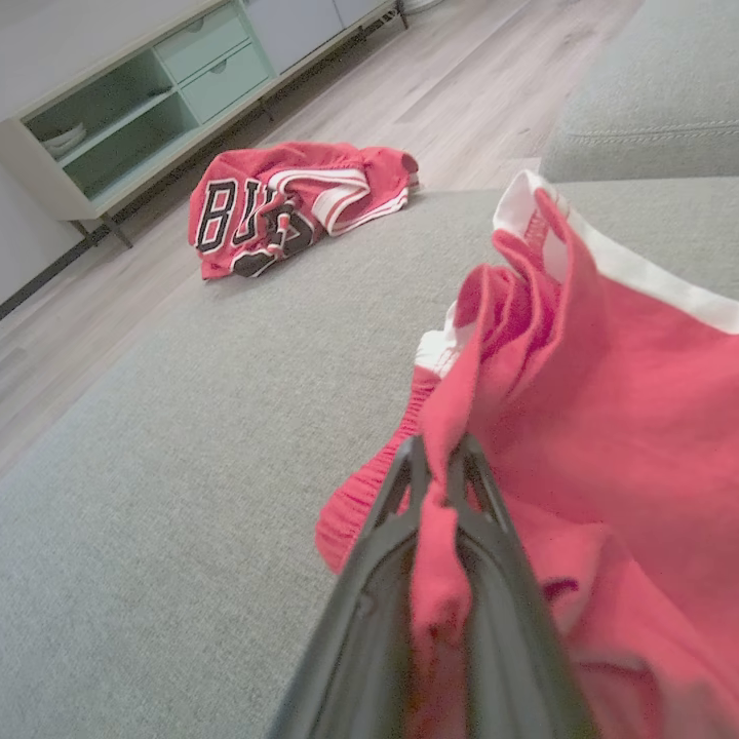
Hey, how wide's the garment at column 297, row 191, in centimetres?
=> 9.1 cm.
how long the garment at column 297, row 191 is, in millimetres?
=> 184 mm.
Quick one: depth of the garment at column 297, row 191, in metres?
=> 0.412 m.
